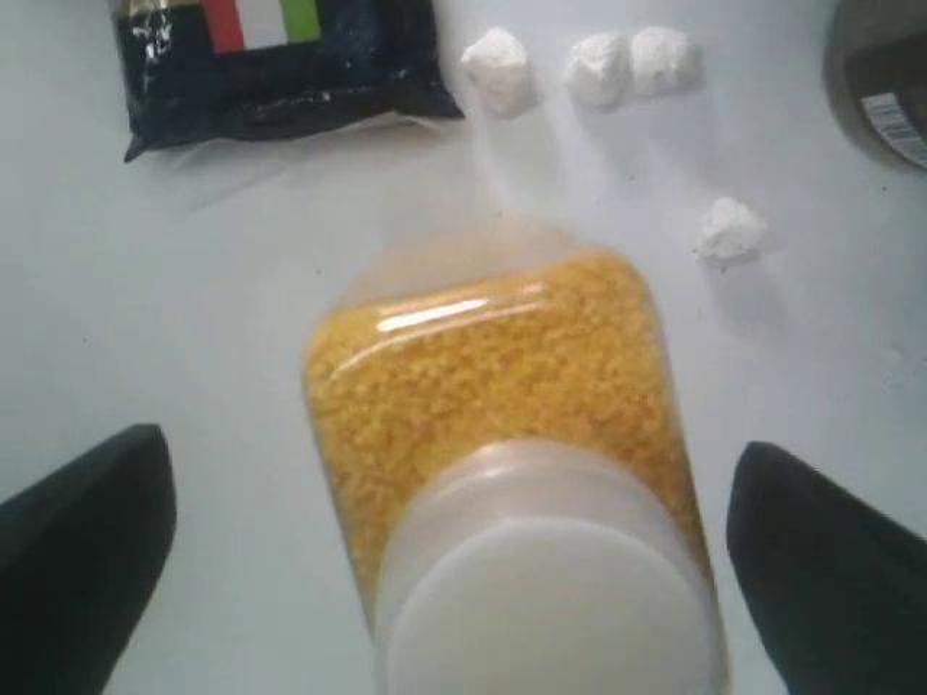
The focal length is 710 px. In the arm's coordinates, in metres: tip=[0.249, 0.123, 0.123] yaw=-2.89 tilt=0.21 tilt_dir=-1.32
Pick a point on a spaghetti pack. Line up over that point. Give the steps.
Spaghetti pack: at (277, 65)
Going straight down, the gripper lands at: (459, 504)
Error right in the picture ≈ -0.053 m
Error up in the picture ≈ 0.089 m
Picture right, in the arm's axes = (cos(yaw), sin(yaw)) = (cos(-2.89), sin(-2.89)) = (-0.969, -0.249)
Picture up, in the arm's axes = (-sin(yaw), cos(yaw)) = (0.249, -0.969)
Move = error right × picture right + error up × picture up = -0.053 × (-0.969, -0.249) + 0.089 × (0.249, -0.969) = (0.074, -0.073) m
Goal = tip + move = (0.249, 0.123) + (0.074, -0.073) = (0.323, 0.050) m
Length of the move = √(0.074² + (-0.073)²) = 0.104 m
Lined up already (within 0.02 m)? 0.104 ≥ 0.02, so no
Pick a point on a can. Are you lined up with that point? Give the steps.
Can: at (884, 74)
Going straight down, the gripper lands at: (459, 504)
Error right in the picture ≈ 0.113 m
Error up in the picture ≈ 0.088 m
Picture right, in the arm's axes = (cos(yaw), sin(yaw)) = (cos(-2.89), sin(-2.89)) = (-0.969, -0.249)
Picture up, in the arm's axes = (-sin(yaw), cos(yaw)) = (0.249, -0.969)
Move = error right × picture right + error up × picture up = 0.113 × (-0.969, -0.249) + 0.088 × (0.249, -0.969) = (-0.088, -0.113) m
Goal = tip + move = (0.249, 0.123) + (-0.088, -0.113) = (0.161, 0.010) m
Length of the move = √((-0.088)² + (-0.113)²) = 0.143 m
Lined up (within 0.02 m)? 0.143 ≥ 0.02, so no
